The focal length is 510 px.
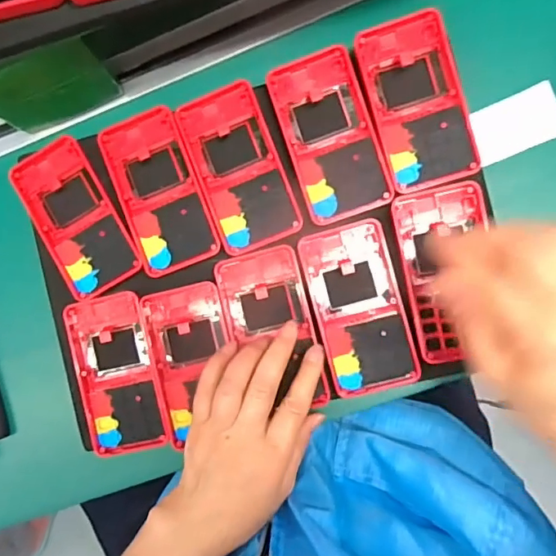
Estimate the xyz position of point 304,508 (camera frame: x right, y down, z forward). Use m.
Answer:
(0.017, 0.154, 0.335)

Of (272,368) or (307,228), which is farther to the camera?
(307,228)

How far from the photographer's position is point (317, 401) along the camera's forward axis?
0.372m

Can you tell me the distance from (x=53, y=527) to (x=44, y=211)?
1064 millimetres

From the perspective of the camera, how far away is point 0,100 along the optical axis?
364 millimetres

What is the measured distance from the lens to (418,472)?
1.458 ft

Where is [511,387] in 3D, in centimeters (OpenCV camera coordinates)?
(12.6, 6.1, 29.1)

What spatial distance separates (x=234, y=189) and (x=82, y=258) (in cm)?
12.9

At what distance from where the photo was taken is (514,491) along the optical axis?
0.472 metres

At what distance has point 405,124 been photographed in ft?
1.281

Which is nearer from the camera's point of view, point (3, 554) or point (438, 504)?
point (438, 504)

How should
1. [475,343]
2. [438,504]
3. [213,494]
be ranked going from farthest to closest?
1. [438,504]
2. [213,494]
3. [475,343]

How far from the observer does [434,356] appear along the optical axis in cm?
37.9

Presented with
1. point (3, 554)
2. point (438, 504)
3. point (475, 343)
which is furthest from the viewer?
point (3, 554)

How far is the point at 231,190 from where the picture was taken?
1.288 feet

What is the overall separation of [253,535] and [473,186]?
0.291 m

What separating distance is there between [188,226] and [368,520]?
259mm

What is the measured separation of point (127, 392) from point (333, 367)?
6.21 inches

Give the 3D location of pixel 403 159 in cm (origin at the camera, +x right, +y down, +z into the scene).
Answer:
(8.9, -8.4, 39.0)

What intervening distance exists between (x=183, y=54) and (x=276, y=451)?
13.06 inches

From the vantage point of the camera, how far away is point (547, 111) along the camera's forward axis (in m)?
0.400

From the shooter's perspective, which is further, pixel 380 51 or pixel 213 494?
pixel 380 51

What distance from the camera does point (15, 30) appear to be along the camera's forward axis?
315mm
